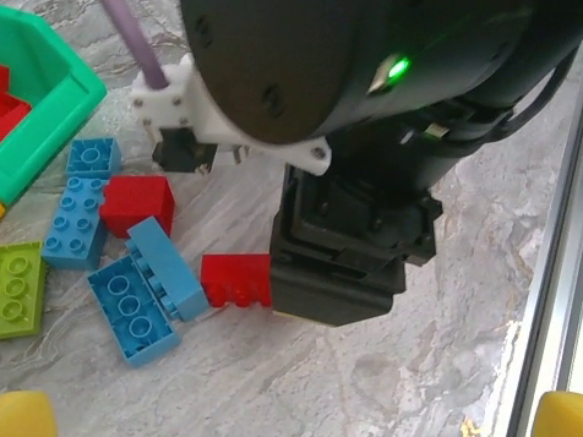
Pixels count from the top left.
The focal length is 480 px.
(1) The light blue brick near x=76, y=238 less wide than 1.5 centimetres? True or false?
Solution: false
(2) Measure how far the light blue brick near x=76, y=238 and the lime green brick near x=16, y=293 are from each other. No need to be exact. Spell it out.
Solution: five centimetres
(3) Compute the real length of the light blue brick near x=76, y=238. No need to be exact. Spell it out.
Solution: six centimetres
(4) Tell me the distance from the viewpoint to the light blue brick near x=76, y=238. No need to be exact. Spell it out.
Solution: thirty-one centimetres
